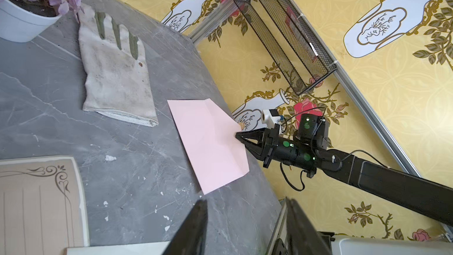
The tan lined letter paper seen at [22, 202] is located 24 cm from the end effector's fingertips.
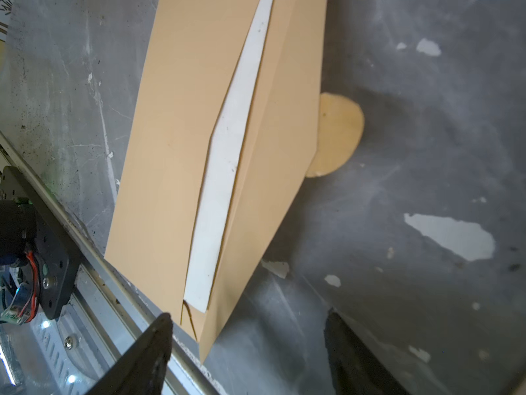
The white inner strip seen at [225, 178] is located 7 cm from the end effector's fingertips.
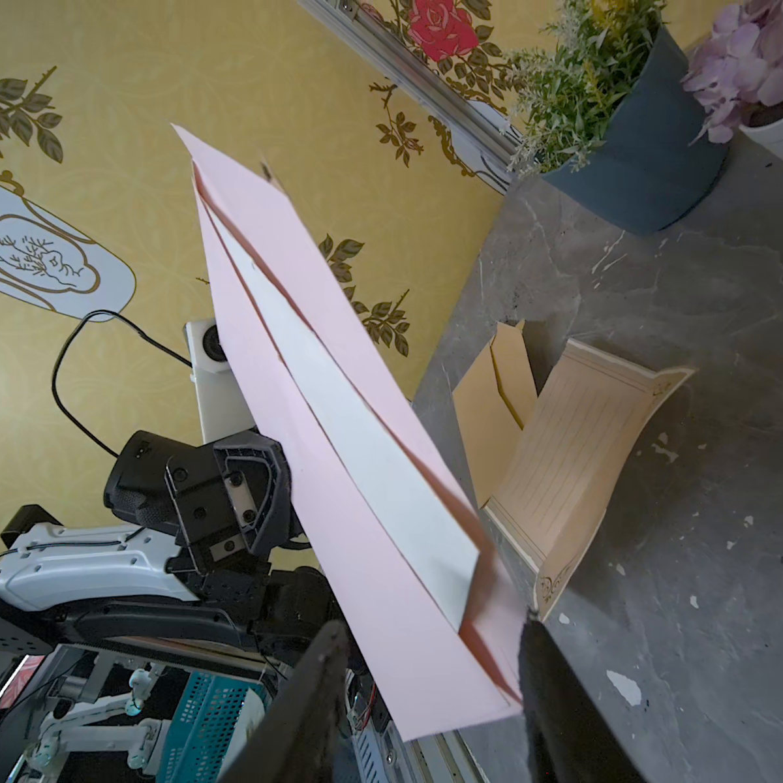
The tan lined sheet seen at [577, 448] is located 33 cm from the end effector's fingertips.
